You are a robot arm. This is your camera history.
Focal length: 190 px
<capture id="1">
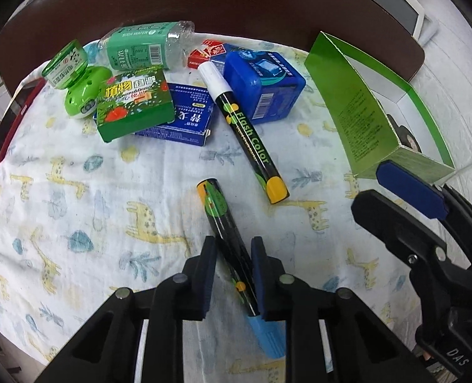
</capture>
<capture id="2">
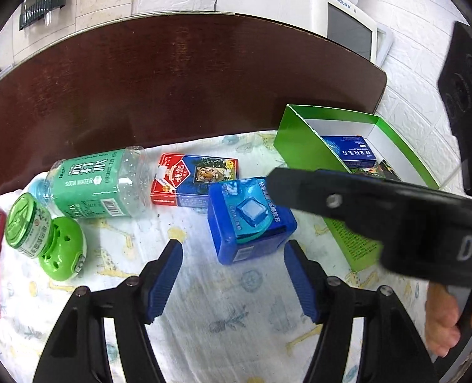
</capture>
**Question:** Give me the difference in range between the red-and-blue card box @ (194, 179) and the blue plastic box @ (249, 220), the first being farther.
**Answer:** Close to 0.062m.

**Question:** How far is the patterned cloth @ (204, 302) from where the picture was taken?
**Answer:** The depth is 0.137m.

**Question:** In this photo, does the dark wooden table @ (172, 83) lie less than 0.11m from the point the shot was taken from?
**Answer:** No.

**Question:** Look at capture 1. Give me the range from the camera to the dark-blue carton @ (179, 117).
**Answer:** Depth: 0.140m.

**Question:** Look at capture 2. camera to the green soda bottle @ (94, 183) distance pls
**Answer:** It's about 0.127m away.

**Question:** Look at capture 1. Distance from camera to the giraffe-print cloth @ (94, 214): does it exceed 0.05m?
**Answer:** Yes.

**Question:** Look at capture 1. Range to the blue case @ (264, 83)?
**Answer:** The blue case @ (264, 83) sits about 0.125m away.

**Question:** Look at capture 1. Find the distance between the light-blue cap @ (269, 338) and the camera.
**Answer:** I'd say 0.096m.

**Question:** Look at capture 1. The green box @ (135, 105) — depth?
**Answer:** 0.115m or so.

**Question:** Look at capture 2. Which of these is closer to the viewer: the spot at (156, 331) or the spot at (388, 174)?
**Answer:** It's the spot at (156, 331).

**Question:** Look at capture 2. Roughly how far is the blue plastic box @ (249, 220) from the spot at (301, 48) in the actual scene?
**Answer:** I'd say 0.206m.

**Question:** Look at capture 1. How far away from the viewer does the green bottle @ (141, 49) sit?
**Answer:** Its depth is about 0.145m.

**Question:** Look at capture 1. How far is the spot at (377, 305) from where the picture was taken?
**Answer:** 0.130m or so.

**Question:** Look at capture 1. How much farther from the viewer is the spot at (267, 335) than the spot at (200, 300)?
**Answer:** The gap is 0.029m.

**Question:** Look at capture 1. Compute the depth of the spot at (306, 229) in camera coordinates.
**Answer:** Close to 0.145m.

